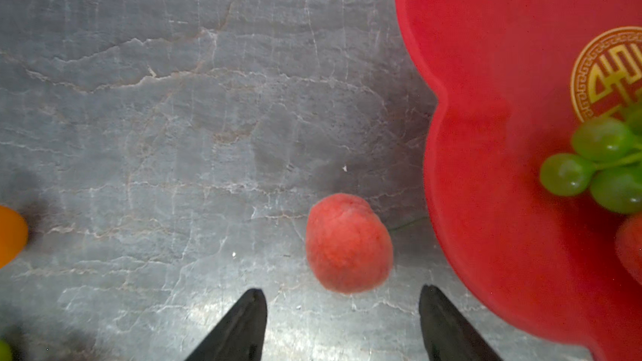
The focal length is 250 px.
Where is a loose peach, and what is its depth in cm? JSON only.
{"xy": [348, 242], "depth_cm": 9.8}
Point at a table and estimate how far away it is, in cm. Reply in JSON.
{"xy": [145, 88], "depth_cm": 14.5}
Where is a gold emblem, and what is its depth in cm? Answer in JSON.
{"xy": [613, 68], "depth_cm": 13.0}
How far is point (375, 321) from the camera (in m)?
0.132
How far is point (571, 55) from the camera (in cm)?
13.2
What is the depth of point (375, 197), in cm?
13.5
